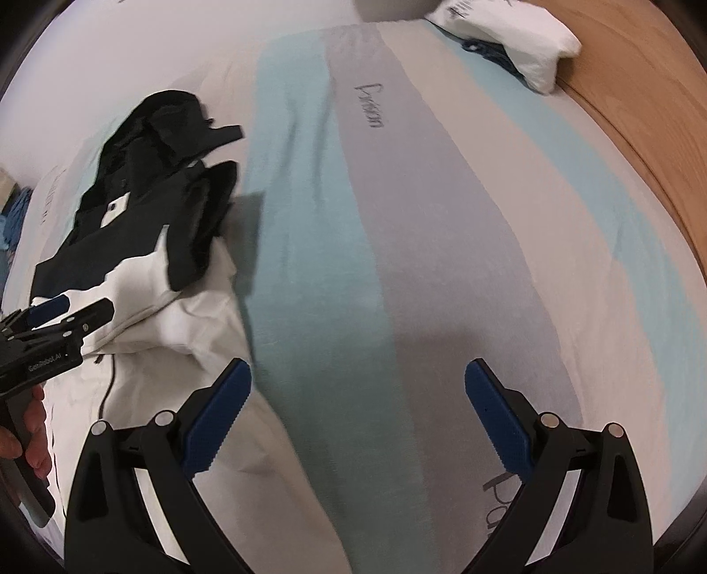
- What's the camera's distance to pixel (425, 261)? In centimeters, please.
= 24.3
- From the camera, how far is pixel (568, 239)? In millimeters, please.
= 237
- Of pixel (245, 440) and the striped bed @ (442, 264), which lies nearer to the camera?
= pixel (245, 440)
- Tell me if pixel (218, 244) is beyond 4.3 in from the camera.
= yes
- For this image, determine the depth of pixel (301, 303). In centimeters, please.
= 23.5
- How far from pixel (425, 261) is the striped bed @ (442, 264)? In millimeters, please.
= 16
